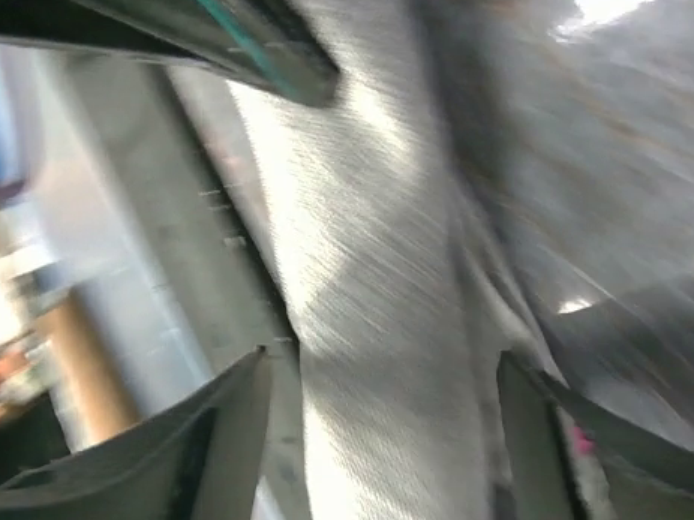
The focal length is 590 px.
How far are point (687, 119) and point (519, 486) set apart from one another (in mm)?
82

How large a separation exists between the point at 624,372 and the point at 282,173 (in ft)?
0.296

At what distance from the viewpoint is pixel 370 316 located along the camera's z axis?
0.137 meters

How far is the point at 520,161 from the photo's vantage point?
130mm

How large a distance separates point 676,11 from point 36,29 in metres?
0.120

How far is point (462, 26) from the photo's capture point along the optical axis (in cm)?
13.0

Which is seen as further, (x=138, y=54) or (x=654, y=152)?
(x=138, y=54)

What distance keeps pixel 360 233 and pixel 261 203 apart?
11.0cm

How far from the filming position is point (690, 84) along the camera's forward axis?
9.7 centimetres

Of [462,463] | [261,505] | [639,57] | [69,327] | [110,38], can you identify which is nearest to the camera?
[639,57]

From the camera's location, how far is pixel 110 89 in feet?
1.028

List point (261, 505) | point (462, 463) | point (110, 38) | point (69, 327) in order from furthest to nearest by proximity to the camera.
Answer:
1. point (69, 327)
2. point (261, 505)
3. point (462, 463)
4. point (110, 38)

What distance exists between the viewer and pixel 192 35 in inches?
4.74

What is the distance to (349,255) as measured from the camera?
0.134m

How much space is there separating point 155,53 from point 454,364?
9.8cm

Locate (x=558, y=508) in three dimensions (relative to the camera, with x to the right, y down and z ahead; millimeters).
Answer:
(36, 43, 96)

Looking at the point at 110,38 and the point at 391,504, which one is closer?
the point at 110,38

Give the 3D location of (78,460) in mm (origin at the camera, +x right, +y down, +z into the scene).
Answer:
(-38, 29, 85)

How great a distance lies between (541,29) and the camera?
0.378ft

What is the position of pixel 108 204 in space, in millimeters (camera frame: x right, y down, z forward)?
(-154, -36, 393)

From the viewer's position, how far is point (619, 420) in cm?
9.4

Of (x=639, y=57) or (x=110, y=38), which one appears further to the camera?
(x=110, y=38)

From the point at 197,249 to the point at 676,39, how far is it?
24.4 cm
